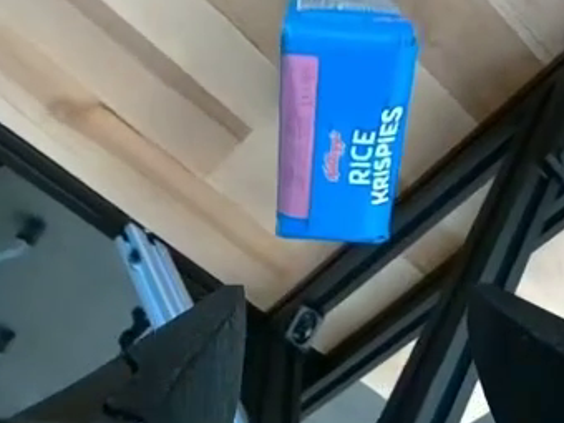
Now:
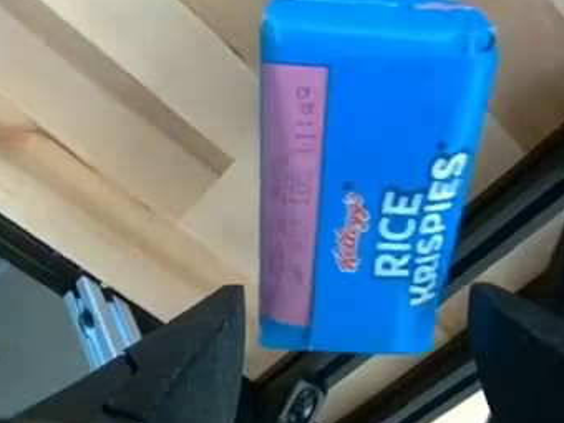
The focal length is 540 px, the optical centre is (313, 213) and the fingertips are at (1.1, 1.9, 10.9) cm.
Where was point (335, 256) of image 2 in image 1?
[324, 171]
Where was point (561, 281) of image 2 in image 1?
[485, 219]
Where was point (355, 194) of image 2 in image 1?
[336, 132]
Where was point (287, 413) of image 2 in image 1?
[292, 331]
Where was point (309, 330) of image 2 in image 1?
[308, 221]
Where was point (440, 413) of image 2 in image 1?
[408, 341]
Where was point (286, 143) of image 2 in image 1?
[295, 101]
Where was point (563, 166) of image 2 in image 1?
[500, 136]
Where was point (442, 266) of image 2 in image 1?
[391, 179]
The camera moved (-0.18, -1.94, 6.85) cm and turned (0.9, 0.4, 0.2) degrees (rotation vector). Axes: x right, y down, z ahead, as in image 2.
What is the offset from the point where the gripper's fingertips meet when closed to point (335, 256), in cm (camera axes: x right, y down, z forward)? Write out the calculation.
In image 1: (324, 171)
Lens distortion: small
With the camera's turn undone = (324, 171) rotated by (-0.9, -0.4, -0.2) degrees = (320, 179)
Shift in y = 179 - 256 = -77 px
Pixels from centre = 179 - 213 = -34 px
Depth = (focal length * move down - pixels from centre * move ahead) / shift = (540 * (-1.94) - (-34) * 6.85) / (-77) = (-1047.6 - (-232.9)) / (-77) = -814.7 / (-77) = 10.6 cm
Right of the camera = (x - centre x) * depth / focal length = (335 - 313) * 10.6 / 540 = 0.4 cm
Down from the camera = (y - centre y) * depth / focal length = (256 - 213) * 10.6 / 540 = 0.8 cm
Offset = (right, down, depth) - fingertips = (0.4, 0.8, 10.6) - (1.1, 1.9, 10.9) = (-0.7, -1.1, -0.3) cm
Between the fingers? maybe
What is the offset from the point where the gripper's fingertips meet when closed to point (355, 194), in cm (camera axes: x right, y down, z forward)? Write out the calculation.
In image 1: (336, 132)
Lens distortion: small
With the camera's turn undone = (336, 132) rotated by (-0.9, -0.4, -0.2) degrees = (332, 141)
Shift in y = 141 - 194 = -53 px
Pixels from centre = 141 - 213 = -72 px
Depth = (focal length * move down - pixels from centre * move ahead) / shift = (540 * (-1.94) - (-72) * 6.85) / (-53) = (-1047.6 - (-493.2)) / (-53) = -554.4 / (-53) = 10.5 cm
Right of the camera = (x - centre x) * depth / focal length = (355 - 313) * 10.5 / 540 = 0.8 cm
Down from the camera = (y - centre y) * depth / focal length = (194 - 213) * 10.5 / 540 = -0.4 cm
Offset = (right, down, depth) - fingertips = (0.8, -0.4, 10.5) - (1.1, 1.9, 10.9) = (-0.3, -2.3, -0.4) cm
Between the fingers? no
